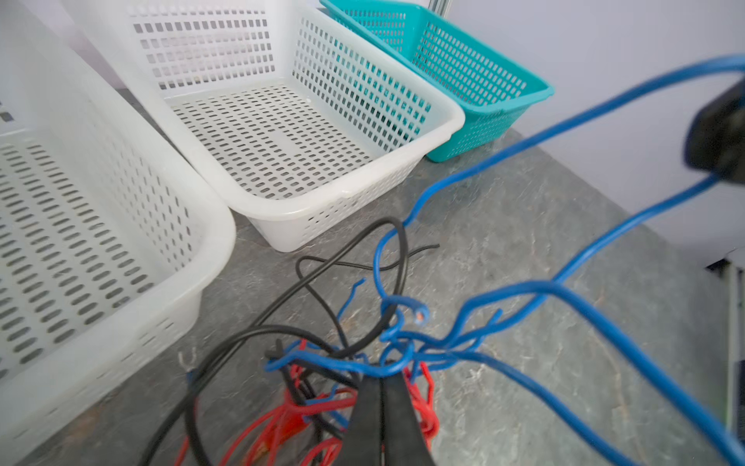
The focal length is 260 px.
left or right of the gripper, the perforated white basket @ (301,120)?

To grasp the perforated white basket @ (301,120), the jaws have to slide left.

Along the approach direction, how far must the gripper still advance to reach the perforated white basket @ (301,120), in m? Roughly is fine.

The perforated white basket @ (301,120) lies ahead of the gripper tips, along the gripper axis, by 0.35m.

